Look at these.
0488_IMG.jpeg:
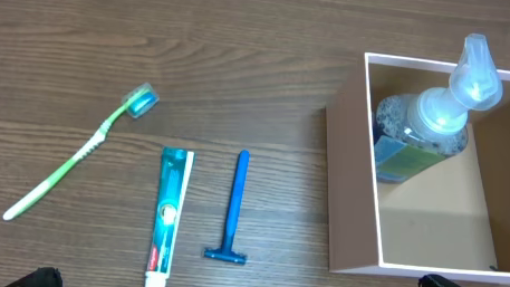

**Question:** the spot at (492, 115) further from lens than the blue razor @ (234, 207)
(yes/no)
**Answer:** yes

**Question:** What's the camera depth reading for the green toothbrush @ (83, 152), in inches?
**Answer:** 13.8

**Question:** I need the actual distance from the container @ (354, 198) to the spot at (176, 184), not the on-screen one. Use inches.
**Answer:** 6.5

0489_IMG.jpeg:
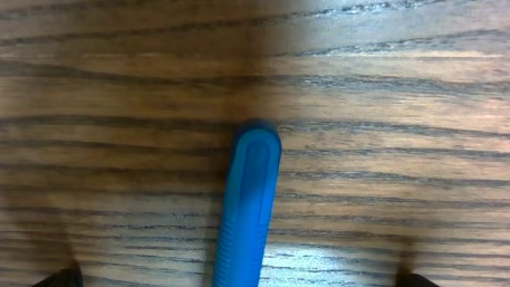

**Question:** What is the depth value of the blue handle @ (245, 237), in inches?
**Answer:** 3.0

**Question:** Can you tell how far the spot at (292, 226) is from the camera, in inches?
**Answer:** 3.5

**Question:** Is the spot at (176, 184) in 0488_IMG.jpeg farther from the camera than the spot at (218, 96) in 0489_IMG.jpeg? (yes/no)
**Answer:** yes

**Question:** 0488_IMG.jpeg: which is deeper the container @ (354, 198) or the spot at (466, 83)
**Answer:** container @ (354, 198)

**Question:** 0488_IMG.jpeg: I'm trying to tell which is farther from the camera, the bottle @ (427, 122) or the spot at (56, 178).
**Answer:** spot at (56, 178)

